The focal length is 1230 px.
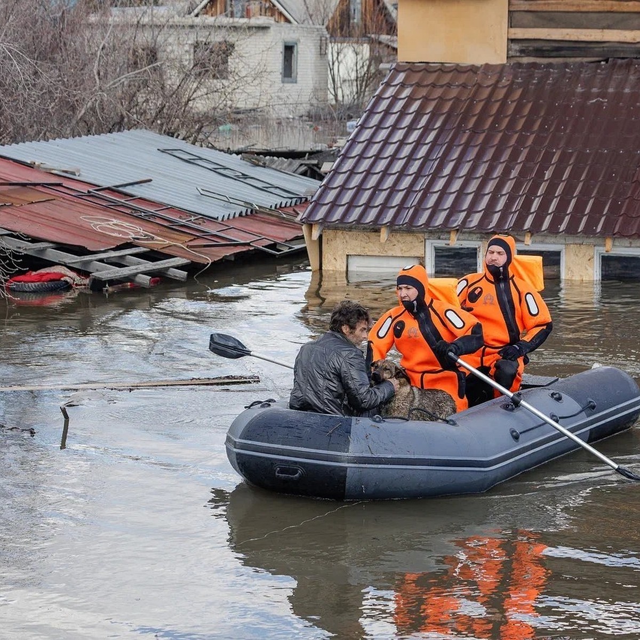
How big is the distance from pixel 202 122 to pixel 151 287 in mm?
11729

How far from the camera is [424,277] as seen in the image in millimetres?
9164

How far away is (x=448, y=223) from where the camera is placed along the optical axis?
17.5 metres

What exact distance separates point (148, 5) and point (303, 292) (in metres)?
21.3

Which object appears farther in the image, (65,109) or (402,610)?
(65,109)

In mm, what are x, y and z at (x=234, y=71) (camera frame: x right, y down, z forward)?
(-2144, -6217, 30906)

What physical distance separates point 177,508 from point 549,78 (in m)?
12.7

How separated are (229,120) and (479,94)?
53.3 ft

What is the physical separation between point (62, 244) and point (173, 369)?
5409mm

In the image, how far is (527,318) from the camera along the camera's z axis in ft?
32.9

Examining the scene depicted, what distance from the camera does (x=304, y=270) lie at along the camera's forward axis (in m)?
19.7

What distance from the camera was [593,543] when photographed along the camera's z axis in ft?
25.8

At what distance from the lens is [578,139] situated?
18.2m

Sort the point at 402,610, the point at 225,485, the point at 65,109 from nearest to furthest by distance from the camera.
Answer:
the point at 402,610
the point at 225,485
the point at 65,109

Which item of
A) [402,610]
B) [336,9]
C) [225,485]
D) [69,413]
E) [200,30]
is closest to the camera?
[402,610]

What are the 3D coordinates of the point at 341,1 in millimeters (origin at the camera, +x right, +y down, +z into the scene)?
(861, -13009, 50469)

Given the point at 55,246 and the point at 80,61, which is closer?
the point at 55,246

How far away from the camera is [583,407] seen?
9.83 m

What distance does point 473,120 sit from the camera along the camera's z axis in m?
18.9

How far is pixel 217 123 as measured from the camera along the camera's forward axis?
101 feet

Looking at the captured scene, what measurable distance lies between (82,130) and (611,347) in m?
17.3

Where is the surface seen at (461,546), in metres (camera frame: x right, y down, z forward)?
(0.90, 1.44, 7.82)

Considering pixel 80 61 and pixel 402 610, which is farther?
pixel 80 61
